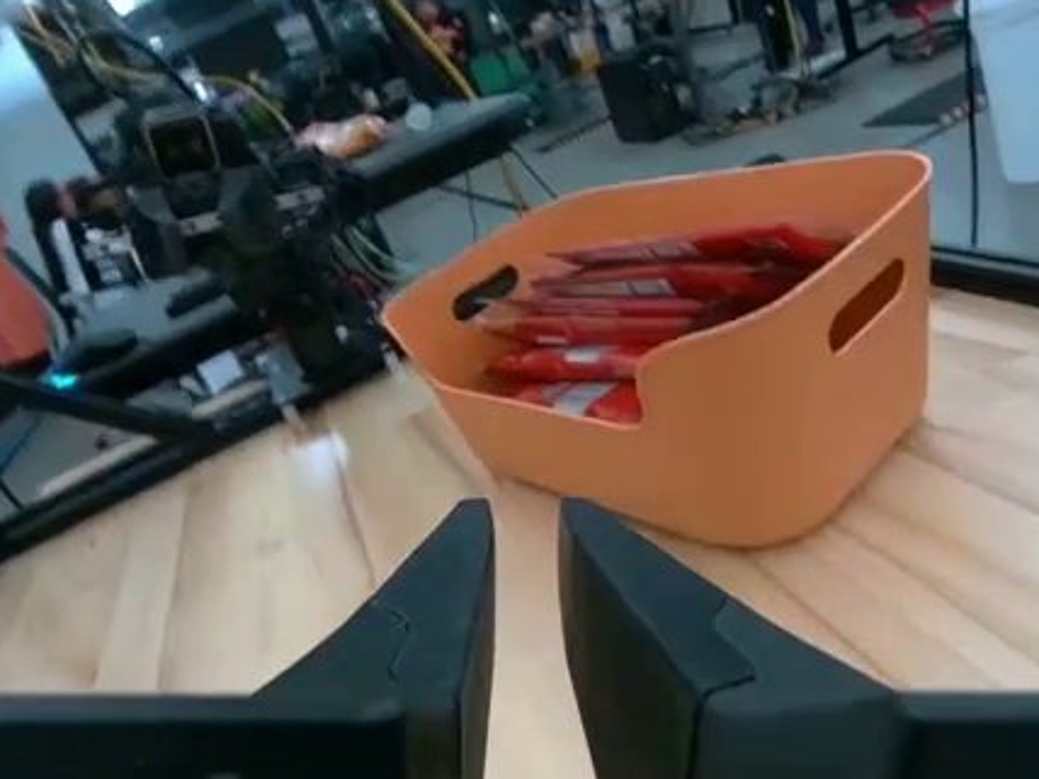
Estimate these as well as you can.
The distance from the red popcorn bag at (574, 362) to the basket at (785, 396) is 15cm.
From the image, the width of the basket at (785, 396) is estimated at 24cm.
